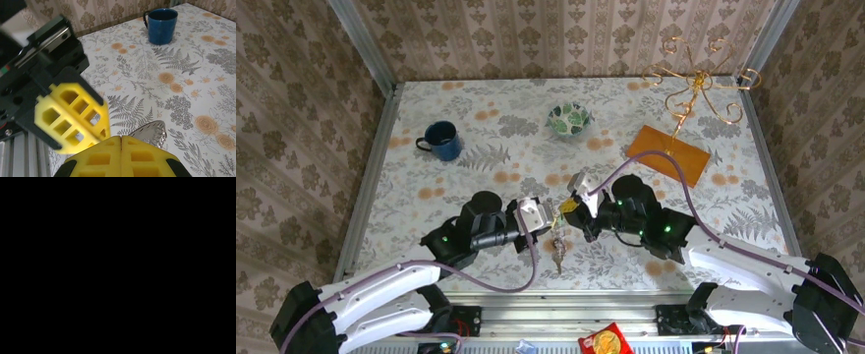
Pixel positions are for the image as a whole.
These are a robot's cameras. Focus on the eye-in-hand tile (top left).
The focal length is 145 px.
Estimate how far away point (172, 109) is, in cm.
32.0
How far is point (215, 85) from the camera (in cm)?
34.9
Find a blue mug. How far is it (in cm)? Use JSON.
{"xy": [161, 26], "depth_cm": 42.4}
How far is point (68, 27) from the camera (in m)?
0.116
